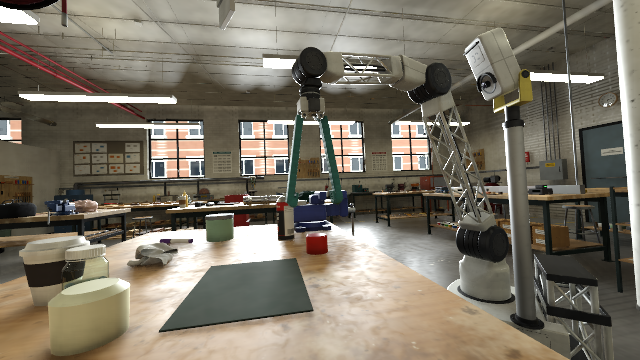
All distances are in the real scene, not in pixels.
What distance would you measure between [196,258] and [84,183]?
30.790ft

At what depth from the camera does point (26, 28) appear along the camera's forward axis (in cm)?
416.9

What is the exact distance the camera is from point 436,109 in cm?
95.8

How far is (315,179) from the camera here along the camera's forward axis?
8779mm

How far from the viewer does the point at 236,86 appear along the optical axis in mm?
6836

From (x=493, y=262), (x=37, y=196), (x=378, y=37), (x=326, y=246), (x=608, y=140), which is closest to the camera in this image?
(x=326, y=246)

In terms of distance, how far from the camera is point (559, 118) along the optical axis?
20.208ft

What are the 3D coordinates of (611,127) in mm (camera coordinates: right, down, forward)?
(6134, -1105, 5200)

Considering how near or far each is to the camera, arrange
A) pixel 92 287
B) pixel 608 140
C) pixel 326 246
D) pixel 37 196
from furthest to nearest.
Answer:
pixel 37 196
pixel 608 140
pixel 326 246
pixel 92 287

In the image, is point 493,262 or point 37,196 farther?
point 37,196

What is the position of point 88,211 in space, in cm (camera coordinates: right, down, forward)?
(-306.5, 41.7, 327.1)

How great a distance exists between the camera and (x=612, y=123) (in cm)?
517.1

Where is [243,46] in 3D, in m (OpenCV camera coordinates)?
(-1.535, -2.679, 4.959)

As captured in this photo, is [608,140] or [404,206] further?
[404,206]

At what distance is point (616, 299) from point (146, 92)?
375.23 inches

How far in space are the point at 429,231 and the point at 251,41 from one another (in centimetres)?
519.0

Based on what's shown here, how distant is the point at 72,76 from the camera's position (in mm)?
5878

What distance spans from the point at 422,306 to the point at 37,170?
10028mm

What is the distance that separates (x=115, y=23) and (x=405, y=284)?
5.858 metres

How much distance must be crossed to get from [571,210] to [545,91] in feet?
10.058

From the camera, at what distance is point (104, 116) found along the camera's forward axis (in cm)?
766.1

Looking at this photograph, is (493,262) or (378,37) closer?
(493,262)

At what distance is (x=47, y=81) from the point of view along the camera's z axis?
6073mm
